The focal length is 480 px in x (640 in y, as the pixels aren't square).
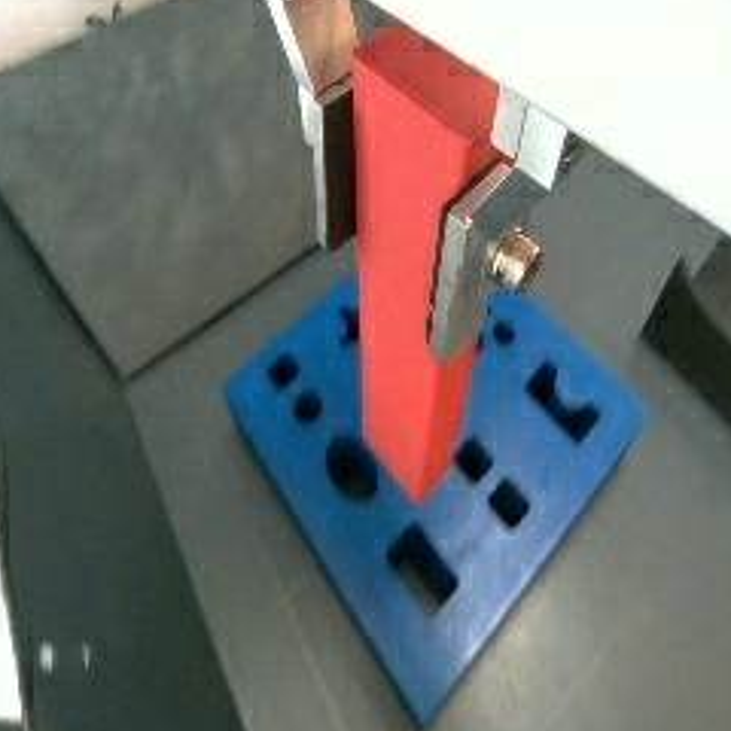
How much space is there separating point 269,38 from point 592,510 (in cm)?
42.6

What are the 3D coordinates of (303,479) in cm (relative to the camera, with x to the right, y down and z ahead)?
(-4.4, 6.0, 33.4)

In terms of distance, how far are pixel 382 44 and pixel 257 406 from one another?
0.865 feet

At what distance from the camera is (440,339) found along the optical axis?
13.5 centimetres

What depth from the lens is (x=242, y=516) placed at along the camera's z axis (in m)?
0.377

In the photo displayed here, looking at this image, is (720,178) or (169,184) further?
(169,184)

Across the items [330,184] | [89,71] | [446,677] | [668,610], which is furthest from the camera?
[89,71]

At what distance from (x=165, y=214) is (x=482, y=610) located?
0.364m

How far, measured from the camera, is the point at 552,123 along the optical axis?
3.62 inches

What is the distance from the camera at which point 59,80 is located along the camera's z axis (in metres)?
0.392

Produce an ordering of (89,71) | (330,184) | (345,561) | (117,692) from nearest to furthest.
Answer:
(330,184), (117,692), (345,561), (89,71)

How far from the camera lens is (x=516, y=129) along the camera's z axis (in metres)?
0.097

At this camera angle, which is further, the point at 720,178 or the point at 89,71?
the point at 89,71

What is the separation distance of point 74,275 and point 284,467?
236mm

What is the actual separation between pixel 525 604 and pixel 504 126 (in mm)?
303

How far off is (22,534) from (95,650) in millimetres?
57

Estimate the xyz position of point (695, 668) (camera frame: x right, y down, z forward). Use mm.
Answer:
(222, 153, 315)

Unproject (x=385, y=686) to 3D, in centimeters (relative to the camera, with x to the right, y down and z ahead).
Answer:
(1.3, 16.3, 32.0)

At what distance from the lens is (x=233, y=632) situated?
0.339 meters

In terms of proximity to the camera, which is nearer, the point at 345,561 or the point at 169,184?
the point at 345,561

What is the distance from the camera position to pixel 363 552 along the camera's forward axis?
1.016 ft

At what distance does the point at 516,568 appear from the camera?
300mm

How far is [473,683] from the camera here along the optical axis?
1.042ft
